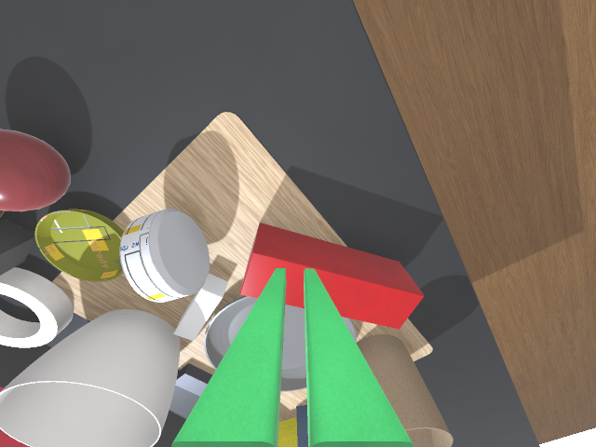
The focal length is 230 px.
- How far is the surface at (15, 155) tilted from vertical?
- 27 deg.
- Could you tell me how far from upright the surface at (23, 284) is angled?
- 1 deg.
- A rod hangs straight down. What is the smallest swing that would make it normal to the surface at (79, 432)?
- 85 deg.
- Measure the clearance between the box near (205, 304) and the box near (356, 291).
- 1.8 inches.
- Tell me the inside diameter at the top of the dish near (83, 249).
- 3.5 inches.
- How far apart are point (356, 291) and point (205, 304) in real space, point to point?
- 6.9 inches.
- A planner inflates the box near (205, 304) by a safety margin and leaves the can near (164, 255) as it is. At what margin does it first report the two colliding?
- 0.7 inches.
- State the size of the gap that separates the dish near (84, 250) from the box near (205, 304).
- 3.2 inches.
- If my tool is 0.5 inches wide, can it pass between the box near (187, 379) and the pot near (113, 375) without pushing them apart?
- Yes.
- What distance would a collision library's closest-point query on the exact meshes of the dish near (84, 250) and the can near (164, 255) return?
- 1.7 inches.
